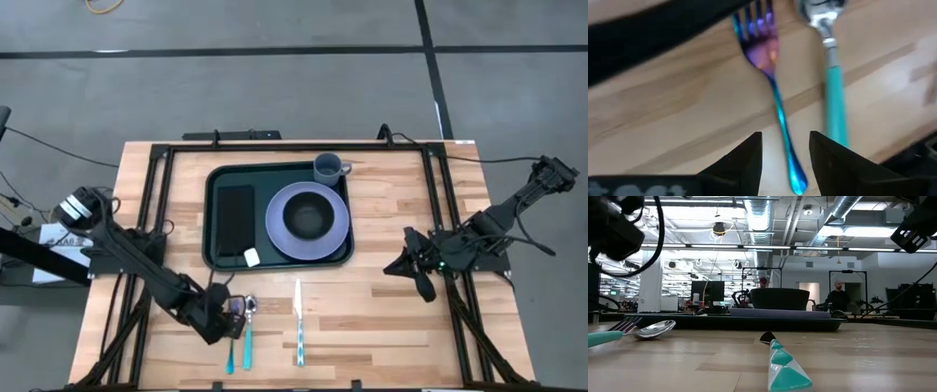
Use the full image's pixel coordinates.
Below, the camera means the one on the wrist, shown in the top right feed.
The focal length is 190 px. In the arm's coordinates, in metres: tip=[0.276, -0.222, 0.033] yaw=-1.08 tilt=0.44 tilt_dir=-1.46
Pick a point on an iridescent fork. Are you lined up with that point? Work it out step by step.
Iridescent fork: at (777, 99)
Spot straight below the gripper: (761, 107)
Error right in the picture ≈ 0.012 m
Error up in the picture ≈ 0.007 m
Picture right, in the arm's axes = (cos(yaw), sin(yaw)) = (cos(-1.08), sin(-1.08)) = (0.471, -0.882)
Picture up, in the arm's axes = (-sin(yaw), cos(yaw)) = (0.882, 0.471)
Move = error right · picture right + error up · picture up = 0.012 · (0.471, -0.882) + 0.007 · (0.882, 0.471) = (0.012, -0.007) m
Goal = tip + move = (0.276, -0.222) + (0.012, -0.007) = (0.288, -0.229) m
Length of the move = √(0.012² + (-0.007)²) = 0.014 m
Lined up (within 0.02 m)? 0.014 < 0.02, so yes
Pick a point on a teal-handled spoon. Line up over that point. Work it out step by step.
Teal-handled spoon: at (834, 93)
Spot straight below the gripper: (761, 107)
Error right in the picture ≈ 0.058 m
Error up in the picture ≈ 0.006 m
Picture right, in the arm's axes = (cos(yaw), sin(yaw)) = (cos(-1.08), sin(-1.08)) = (0.471, -0.882)
Picture up, in the arm's axes = (-sin(yaw), cos(yaw)) = (0.882, 0.471)
Move = error right · picture right + error up · picture up = 0.058 · (0.471, -0.882) + 0.006 · (0.882, 0.471) = (0.033, -0.048) m
Goal = tip + move = (0.276, -0.222) + (0.033, -0.048) = (0.309, -0.270) m
Length of the move = √(0.033² + (-0.048)²) = 0.058 m
Lined up before moving (within 0.02 m)? 0.058 ≥ 0.02, so no
